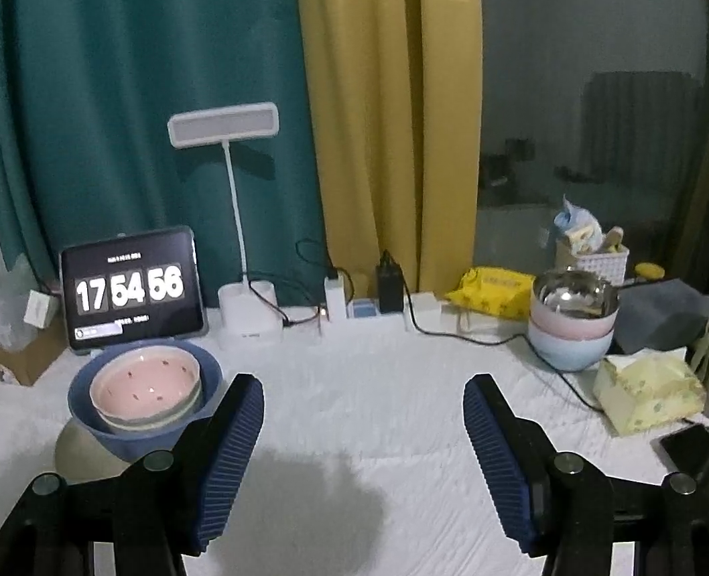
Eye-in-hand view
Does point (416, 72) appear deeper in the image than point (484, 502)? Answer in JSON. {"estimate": true}
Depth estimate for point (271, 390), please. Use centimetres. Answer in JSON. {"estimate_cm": 51.2}
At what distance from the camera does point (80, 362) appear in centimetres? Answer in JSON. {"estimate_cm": 55.6}
